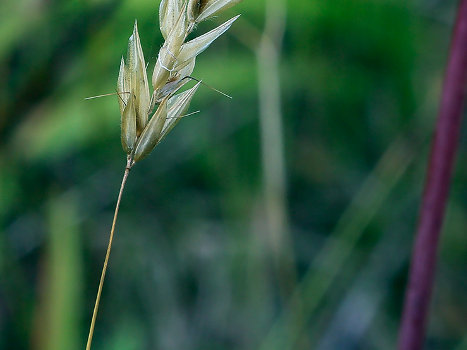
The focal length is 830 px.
The pointed bract at 138,79 sits 10.5 centimetres from the camera.
The pointed bract at 138,79 and the tan colored husk at 199,7 are 1.2 centimetres apart.
From where the picture was taken, the tan colored husk at 199,7 is about 10.0 centimetres away.
